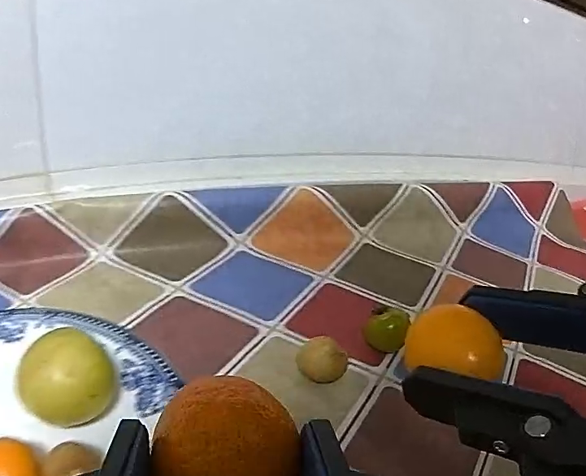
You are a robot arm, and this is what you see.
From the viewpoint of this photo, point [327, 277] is 15.0 inches away.
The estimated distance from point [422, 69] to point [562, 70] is 8.0 inches.
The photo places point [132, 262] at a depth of 14.4 inches.
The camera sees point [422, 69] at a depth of 17.1 inches.
